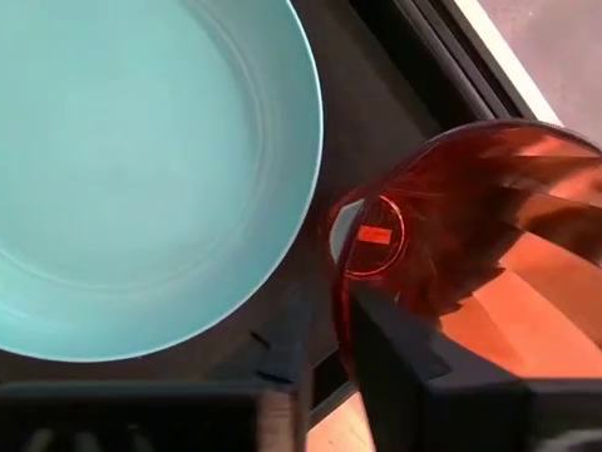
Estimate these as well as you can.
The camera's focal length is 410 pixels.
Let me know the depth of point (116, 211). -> Its depth is about 24.5 cm.
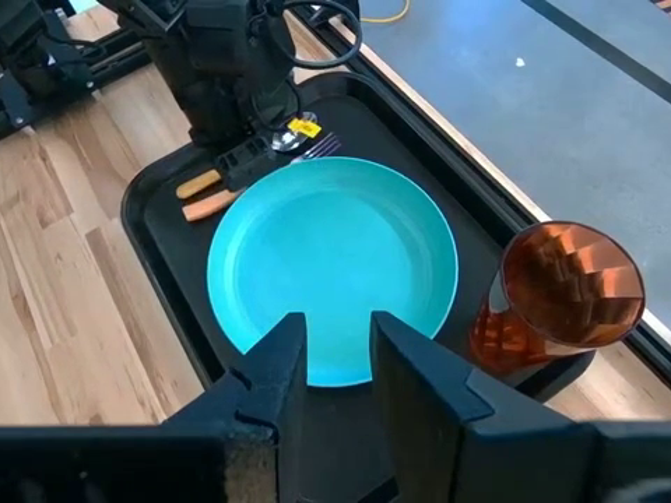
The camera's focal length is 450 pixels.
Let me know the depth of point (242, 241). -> Its depth is about 50.2 cm.
